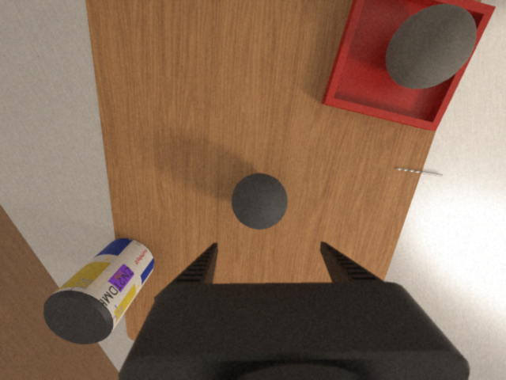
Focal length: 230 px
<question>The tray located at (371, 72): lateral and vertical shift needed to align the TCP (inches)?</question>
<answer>4.8 in right, then 4.7 in up</answer>
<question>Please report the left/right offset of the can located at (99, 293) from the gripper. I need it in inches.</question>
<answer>6.8 in left</answer>
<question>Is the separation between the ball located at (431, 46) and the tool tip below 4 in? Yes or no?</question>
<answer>no</answer>
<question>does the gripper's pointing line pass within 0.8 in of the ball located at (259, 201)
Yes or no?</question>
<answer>yes</answer>
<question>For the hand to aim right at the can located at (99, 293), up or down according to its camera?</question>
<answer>down</answer>
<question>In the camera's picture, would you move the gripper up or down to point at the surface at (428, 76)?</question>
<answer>up</answer>
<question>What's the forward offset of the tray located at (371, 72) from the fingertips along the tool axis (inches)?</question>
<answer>6.1 in</answer>
